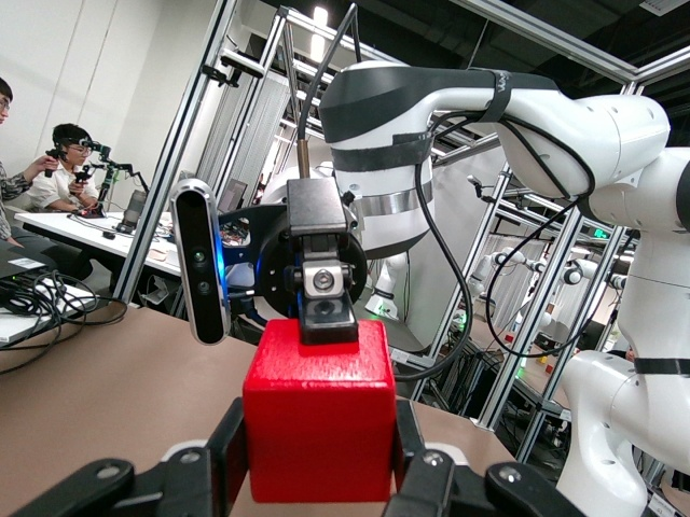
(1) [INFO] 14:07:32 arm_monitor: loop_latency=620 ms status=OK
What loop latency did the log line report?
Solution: The log line reported a loop latency of 620 ms.
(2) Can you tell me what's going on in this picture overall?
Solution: A red block is held up close to the camera, between dark gripper parts, with a large white robot arm curving in from the right. Behind it is a workspace with metal frames, more robot arms and tangled cables. Two people are seated near a white table on the left.
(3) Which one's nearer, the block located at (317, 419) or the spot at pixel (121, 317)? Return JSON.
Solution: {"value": "block located at (317, 419)"}
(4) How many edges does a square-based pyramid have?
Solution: A square-based pyramid has eight edges.
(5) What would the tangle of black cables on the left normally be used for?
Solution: Cables like those normally carry power or data between pieces of equipment.
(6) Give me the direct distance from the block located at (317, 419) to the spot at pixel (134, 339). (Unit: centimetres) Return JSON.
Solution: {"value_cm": 102.0}
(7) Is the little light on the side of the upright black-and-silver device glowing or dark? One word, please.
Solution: Glowing
